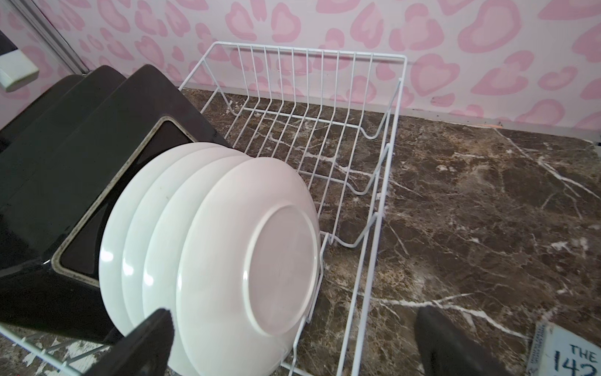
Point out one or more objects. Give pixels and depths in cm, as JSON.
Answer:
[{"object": "outermost round plate", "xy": [247, 264], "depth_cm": 19.6}]

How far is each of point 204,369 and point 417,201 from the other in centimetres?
32.6

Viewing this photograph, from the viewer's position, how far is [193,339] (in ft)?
0.574

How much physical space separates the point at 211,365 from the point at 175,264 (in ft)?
0.249

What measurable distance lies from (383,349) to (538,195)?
30.0cm

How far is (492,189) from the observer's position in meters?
0.372

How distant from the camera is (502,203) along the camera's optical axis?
359mm

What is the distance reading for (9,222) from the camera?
0.525 feet

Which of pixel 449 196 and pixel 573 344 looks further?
pixel 449 196

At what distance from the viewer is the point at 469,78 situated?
0.415 meters

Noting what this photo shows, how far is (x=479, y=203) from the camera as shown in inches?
14.26

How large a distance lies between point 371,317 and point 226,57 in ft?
1.706

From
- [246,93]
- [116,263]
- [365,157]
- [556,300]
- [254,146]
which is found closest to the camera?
[116,263]

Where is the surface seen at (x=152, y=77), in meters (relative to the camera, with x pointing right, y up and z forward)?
(-0.142, 0.099, 0.230)

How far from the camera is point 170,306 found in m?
0.173

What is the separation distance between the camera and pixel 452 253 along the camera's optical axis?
332 mm

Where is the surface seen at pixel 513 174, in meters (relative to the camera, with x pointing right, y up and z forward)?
(0.318, 0.019, 0.380)

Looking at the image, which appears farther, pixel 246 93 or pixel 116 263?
pixel 246 93
